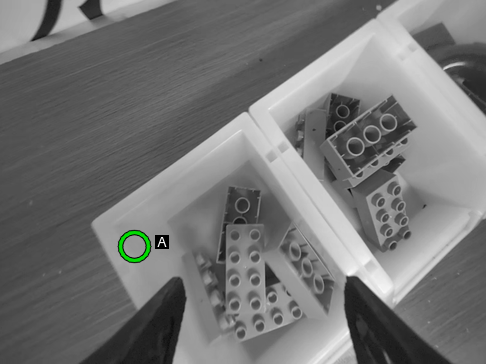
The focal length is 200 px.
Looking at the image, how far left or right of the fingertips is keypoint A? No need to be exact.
82 millimeters to the left
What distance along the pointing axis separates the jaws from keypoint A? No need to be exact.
38 millimeters
